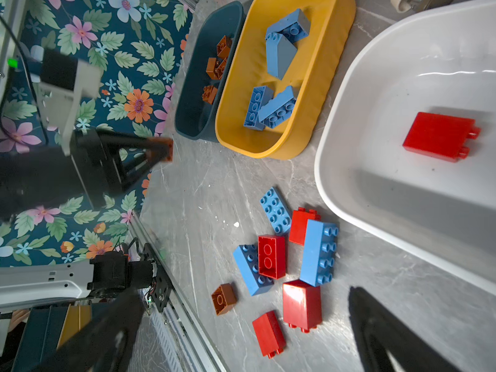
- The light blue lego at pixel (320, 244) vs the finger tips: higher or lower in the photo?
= Higher.
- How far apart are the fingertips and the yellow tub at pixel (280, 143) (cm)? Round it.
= 18
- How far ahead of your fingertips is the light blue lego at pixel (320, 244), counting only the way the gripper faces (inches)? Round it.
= 4
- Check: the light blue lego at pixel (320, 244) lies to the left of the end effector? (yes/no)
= No.
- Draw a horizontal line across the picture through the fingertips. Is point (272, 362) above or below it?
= Below.
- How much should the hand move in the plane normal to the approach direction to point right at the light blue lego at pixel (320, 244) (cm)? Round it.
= 9 right / 7 down
